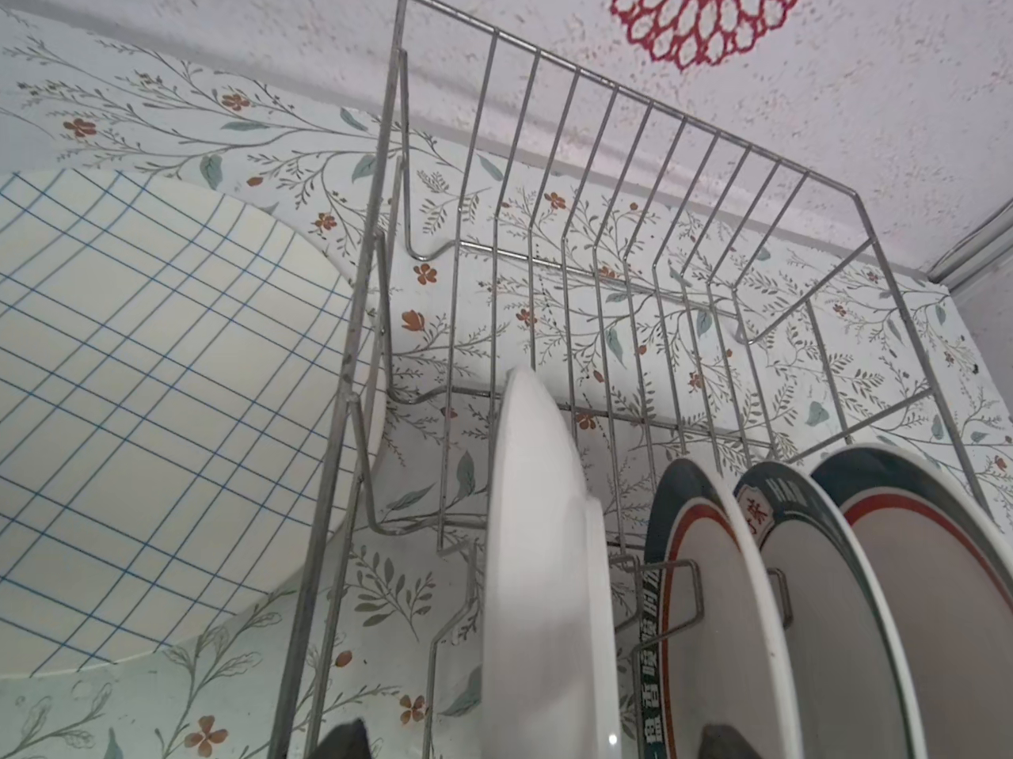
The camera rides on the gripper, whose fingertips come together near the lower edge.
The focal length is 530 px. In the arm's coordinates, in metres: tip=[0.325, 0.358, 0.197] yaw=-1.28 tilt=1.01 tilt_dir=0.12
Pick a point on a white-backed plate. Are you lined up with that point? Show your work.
White-backed plate: pixel (550, 720)
Where the gripper would land, going straight down: (531, 756)
Error right in the image ≈ 0.004 m
Error up in the image ≈ 0.005 m
Image right, in the arm's axes = (cos(yaw), sin(yaw)) = (cos(-1.28), sin(-1.28)) = (0.287, -0.958)
Image up, in the arm's axes = (-sin(yaw), cos(yaw)) = (0.958, 0.287)
Move = error right × image right + error up × image up = 0.004 × (0.287, -0.958) + 0.005 × (0.958, 0.287) = (0.006, -0.002) m
Target = tip + move = (0.325, 0.358) + (0.006, -0.002) = (0.331, 0.356) m
Length of the move = √(0.006² + (-0.002)²) = 0.006 m
Lined up (within 0.02 m)? 0.006 < 0.02, so yes
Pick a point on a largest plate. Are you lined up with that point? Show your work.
Largest plate: pixel (64, 344)
Where the gripper would land, going straight down: (531, 756)
Error right in the image ≈ -0.196 m
Error up in the image ≈ 0.170 m
Image right, in the arm's axes = (cos(yaw), sin(yaw)) = (cos(-1.28), sin(-1.28)) = (0.287, -0.958)
Image up, in the arm's axes = (-sin(yaw), cos(yaw)) = (0.958, 0.287)
Move = error right × image right + error up × image up = -0.196 × (0.287, -0.958) + 0.170 × (0.958, 0.287) = (0.107, 0.237) m
Target = tip + move = (0.325, 0.358) + (0.107, 0.237) = (0.432, 0.595) m
Length of the move = √(0.107² + 0.237²) = 0.260 m
Lined up (within 0.02 m)? 0.260 ≥ 0.02, so no
